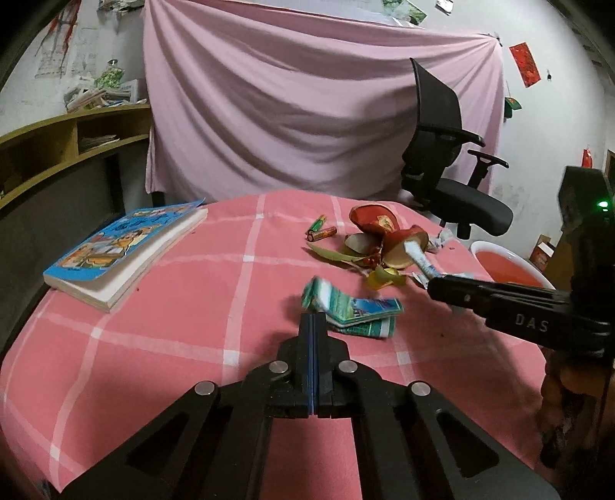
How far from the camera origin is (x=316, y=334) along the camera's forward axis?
101 mm

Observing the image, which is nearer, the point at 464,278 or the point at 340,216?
the point at 464,278

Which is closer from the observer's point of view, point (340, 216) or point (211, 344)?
point (211, 344)

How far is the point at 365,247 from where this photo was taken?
0.23 meters

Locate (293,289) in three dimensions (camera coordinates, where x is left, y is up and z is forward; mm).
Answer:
(11, -23, 182)

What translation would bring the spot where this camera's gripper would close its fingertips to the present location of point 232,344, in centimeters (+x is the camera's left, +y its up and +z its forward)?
(4.6, -1.7, 0.2)

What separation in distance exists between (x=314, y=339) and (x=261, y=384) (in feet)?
0.12

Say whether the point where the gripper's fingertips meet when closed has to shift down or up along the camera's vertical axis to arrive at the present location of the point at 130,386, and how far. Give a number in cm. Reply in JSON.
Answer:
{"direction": "down", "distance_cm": 3.8}

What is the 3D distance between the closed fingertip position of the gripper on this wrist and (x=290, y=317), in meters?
0.03

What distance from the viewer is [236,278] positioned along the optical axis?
18.5 cm

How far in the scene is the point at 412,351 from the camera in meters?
0.14

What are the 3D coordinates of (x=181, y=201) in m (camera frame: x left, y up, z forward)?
(0.595, 0.271, 0.967)

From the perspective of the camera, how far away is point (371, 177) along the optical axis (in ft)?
3.42

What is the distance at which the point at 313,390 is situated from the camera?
0.07m

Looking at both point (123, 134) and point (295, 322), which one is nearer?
point (295, 322)

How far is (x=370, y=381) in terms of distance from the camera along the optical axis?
6.9 cm

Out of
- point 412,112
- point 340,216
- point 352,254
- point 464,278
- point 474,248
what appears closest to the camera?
point 464,278

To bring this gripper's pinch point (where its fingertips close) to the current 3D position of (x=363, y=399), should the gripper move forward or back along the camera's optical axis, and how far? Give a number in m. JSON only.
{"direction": "back", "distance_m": 0.070}

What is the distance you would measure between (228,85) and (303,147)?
0.43 m

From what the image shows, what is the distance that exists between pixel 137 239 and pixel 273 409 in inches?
8.17

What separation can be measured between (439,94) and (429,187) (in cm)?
52.2

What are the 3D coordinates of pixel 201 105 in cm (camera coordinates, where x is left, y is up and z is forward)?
(43.7, 63.4, 74.3)

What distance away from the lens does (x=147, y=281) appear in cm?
16.8

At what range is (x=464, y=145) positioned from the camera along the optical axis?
3.086 feet

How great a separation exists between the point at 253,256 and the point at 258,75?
35.93 inches

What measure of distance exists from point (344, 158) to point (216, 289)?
3.184 ft

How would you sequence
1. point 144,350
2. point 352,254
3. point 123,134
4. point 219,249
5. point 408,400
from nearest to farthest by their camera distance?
point 408,400, point 144,350, point 219,249, point 352,254, point 123,134
